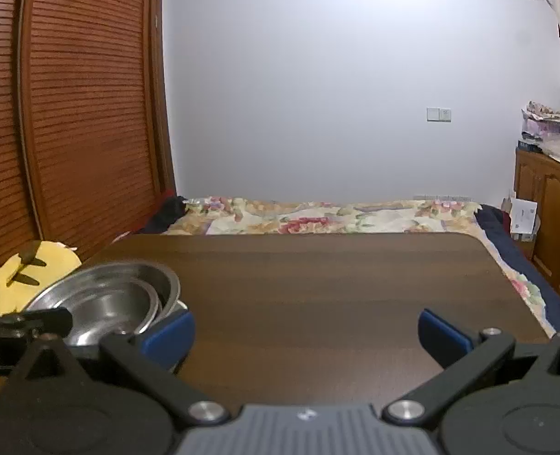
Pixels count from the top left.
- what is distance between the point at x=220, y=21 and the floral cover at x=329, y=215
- I'd say 1.731 metres.
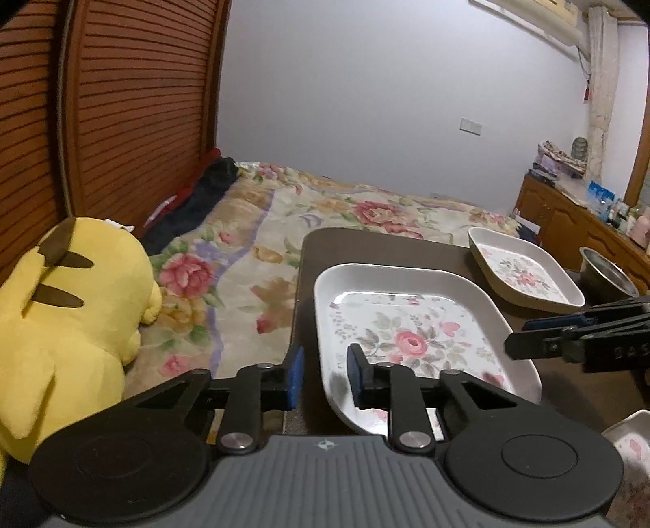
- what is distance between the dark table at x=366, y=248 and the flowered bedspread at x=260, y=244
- I'd say 0.511 metres.
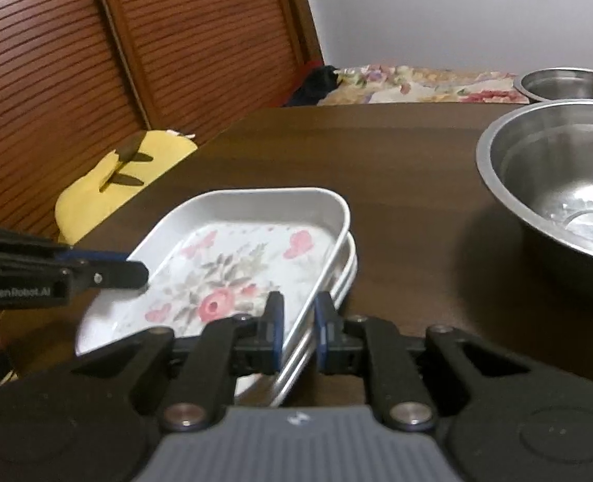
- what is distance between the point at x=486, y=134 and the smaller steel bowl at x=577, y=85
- I'd say 0.221 metres.
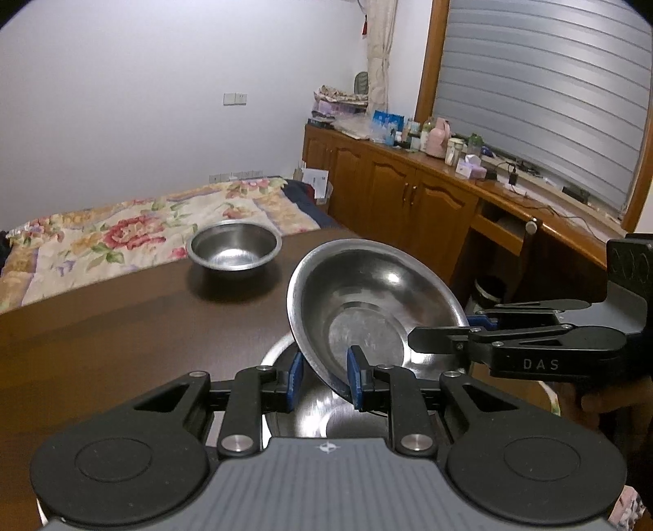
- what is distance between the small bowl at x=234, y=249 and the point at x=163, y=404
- I'd say 0.377 metres.
